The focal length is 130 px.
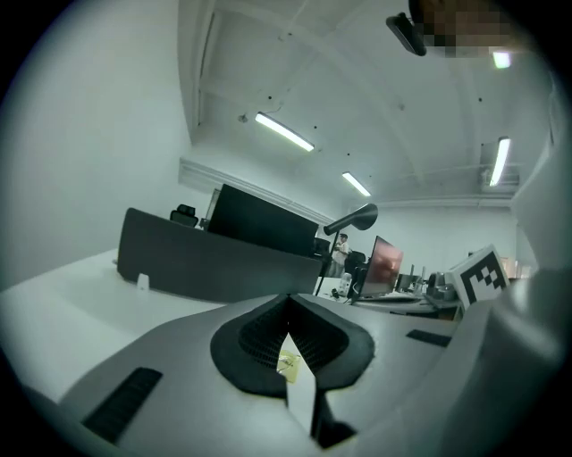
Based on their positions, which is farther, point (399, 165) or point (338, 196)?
point (338, 196)

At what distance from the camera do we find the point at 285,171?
3589 millimetres

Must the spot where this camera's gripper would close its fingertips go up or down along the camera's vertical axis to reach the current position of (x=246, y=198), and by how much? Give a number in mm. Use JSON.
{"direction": "up", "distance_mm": 186}

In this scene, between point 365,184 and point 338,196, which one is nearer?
point 365,184

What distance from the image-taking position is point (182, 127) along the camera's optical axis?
5.637ft

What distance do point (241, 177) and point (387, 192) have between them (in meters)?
4.37

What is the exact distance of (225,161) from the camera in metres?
2.91

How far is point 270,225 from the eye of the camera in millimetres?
686

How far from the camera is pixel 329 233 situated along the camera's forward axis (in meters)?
0.55

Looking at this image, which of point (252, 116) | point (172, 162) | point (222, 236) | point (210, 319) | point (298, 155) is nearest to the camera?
point (210, 319)

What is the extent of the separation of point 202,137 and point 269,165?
73.59 inches

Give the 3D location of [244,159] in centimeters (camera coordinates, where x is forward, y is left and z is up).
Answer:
(310.5, 106.3, 170.9)

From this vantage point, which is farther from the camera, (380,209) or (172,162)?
(380,209)

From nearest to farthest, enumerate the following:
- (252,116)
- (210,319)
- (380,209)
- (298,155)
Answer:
(210,319) → (252,116) → (298,155) → (380,209)

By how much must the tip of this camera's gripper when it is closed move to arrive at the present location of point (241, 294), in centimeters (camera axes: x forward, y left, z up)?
(35.9, 17.9, -20.3)

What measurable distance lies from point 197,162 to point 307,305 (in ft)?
11.12

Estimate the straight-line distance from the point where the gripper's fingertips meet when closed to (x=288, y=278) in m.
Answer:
0.48

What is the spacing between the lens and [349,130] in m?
2.28

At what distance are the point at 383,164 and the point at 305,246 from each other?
11.430 ft

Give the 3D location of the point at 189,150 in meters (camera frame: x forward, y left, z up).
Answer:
(2.485, 2.272, 1.790)

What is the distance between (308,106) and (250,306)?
304.7 cm

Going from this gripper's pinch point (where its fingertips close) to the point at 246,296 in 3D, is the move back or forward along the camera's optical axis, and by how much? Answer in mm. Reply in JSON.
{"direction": "forward", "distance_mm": 367}

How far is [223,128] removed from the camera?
282.8 cm

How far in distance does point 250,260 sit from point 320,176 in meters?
4.12

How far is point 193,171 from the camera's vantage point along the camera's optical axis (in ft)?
8.79

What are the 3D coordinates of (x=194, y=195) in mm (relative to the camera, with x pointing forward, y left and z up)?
(2855, 2236, 777)

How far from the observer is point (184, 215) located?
201.7cm
